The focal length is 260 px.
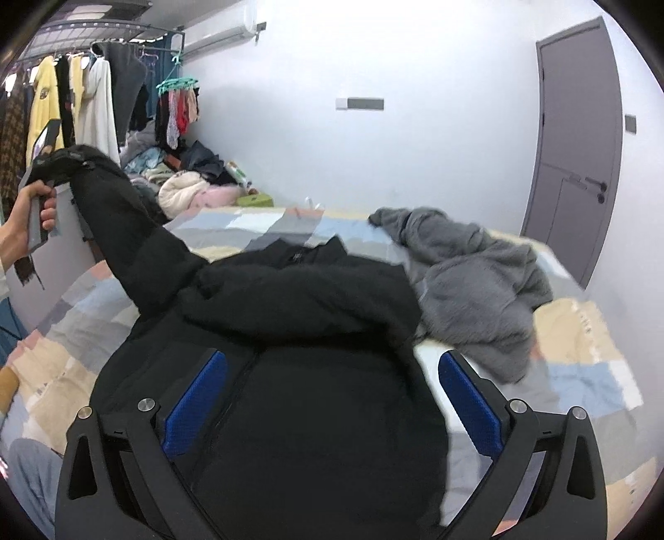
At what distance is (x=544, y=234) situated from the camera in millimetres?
1294

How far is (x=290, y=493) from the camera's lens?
0.613ft

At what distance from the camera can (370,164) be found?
169.3 cm

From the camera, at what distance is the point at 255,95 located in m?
1.54

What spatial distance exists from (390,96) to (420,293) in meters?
1.58

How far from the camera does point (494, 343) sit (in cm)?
36.6

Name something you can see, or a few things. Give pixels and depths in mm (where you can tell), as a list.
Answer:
- grey fleece garment [477, 283]: 440 mm
- grey door [581, 145]
- patchwork bed [581, 381]
- clothes rack [83, 104]
- large black padded jacket [290, 366]: 348 mm

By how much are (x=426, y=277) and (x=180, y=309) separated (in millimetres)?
520

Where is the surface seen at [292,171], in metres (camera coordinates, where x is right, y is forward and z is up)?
(-0.285, 1.837, 0.812)

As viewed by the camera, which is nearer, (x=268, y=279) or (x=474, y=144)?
(x=268, y=279)

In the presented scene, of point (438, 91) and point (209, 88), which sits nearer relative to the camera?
point (438, 91)

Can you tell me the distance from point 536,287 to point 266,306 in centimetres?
63.3

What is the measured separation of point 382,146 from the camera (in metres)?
1.60

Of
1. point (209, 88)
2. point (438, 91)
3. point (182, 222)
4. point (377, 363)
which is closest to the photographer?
point (377, 363)

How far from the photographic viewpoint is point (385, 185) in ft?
5.75

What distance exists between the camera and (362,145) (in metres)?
1.63

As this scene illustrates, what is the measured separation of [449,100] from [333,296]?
5.759 feet

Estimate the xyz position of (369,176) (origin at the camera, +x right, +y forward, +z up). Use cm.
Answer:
(29.3, 174.2, 73.4)
